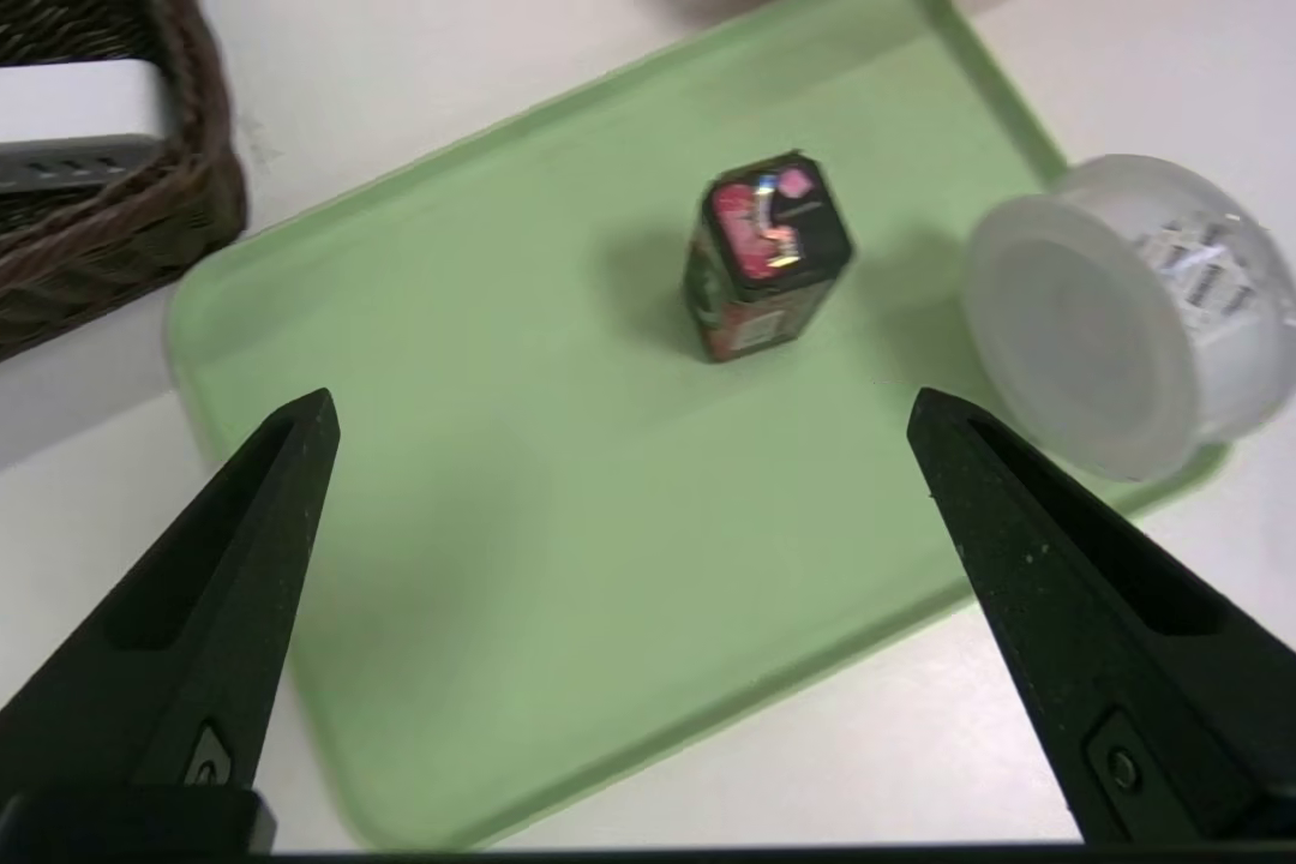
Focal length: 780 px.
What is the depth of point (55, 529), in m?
0.335
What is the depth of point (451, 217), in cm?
35.4
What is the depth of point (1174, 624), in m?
0.077
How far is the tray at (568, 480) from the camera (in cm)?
33.8
